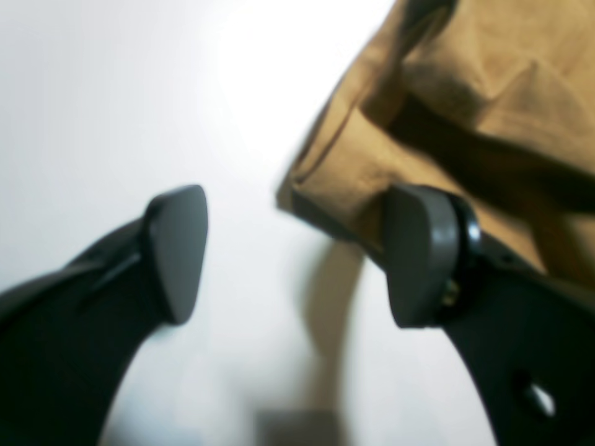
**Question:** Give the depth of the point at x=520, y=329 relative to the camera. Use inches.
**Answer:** I'd say 2.5 in.

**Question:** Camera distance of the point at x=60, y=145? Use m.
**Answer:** Looks like 0.111 m.

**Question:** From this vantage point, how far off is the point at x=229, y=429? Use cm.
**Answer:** It's about 13.1 cm away.

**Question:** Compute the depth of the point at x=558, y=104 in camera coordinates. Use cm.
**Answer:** The point at x=558, y=104 sits about 10.9 cm away.

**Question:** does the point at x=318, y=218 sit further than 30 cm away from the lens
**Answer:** No

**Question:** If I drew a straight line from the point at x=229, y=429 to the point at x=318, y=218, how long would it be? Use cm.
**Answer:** Around 9.0 cm, point to point.

